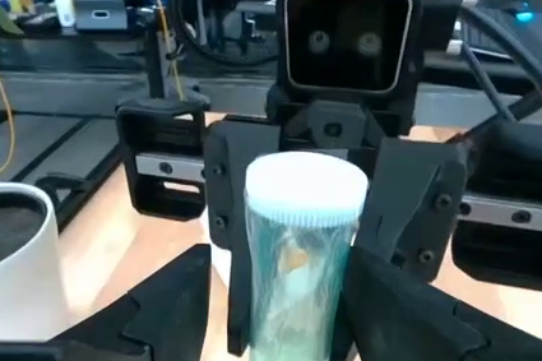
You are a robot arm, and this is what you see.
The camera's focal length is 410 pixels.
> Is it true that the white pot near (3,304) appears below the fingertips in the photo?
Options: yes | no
yes
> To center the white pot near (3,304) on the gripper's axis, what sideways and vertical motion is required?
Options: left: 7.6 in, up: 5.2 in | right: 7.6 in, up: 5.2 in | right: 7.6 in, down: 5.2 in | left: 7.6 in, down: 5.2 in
left: 7.6 in, down: 5.2 in
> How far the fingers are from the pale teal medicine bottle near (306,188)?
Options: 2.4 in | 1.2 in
1.2 in
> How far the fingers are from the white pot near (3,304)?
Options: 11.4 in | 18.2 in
11.4 in
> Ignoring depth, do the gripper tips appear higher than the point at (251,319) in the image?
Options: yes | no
yes
